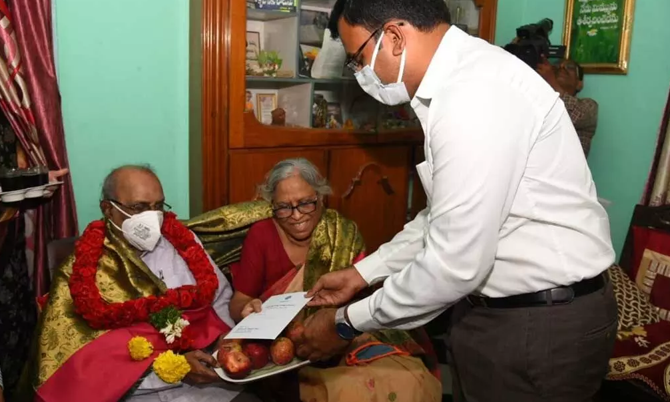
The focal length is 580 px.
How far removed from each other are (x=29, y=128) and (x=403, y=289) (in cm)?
172

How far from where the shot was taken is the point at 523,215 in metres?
1.18

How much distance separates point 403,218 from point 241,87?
4.01 feet

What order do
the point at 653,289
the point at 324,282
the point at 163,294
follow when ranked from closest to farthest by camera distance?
1. the point at 324,282
2. the point at 163,294
3. the point at 653,289

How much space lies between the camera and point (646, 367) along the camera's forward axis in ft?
7.07

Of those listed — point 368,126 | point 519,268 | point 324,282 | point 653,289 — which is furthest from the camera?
point 368,126

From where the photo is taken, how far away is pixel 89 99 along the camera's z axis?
2.52 m

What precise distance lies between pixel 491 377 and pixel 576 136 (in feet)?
1.85

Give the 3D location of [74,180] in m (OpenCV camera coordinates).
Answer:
(-1.15, -0.09, 2.57)

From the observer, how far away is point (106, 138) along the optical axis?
259 cm

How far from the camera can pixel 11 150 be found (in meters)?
2.23

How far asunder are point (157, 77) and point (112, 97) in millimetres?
218

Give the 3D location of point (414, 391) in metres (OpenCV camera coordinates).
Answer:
(0.25, 0.61, 1.87)

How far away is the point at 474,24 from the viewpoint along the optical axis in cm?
331

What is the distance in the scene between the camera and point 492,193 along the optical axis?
107cm

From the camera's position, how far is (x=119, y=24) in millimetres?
2498

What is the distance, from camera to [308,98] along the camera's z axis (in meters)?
2.86

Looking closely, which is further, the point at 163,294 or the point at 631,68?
the point at 631,68

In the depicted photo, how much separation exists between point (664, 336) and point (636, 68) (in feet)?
4.59

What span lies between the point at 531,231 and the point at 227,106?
1.67 m

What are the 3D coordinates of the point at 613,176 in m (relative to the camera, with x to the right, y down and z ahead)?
(1.50, -0.13, 3.13)

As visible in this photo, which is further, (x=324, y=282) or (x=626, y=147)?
(x=626, y=147)

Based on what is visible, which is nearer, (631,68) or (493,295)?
(493,295)
